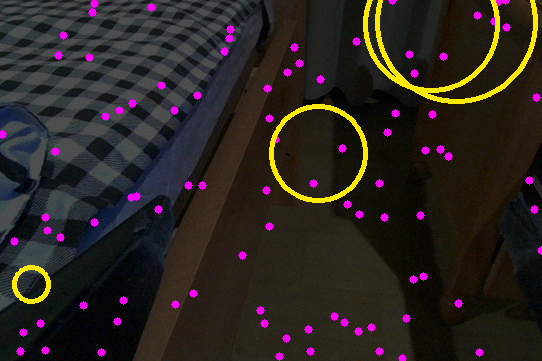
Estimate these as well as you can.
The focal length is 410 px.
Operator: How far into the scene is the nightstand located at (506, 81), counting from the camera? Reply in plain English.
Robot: Roughly 46.0 cm from the viewpoint.
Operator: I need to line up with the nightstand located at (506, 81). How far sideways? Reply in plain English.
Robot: I'd say 22.5 cm right.
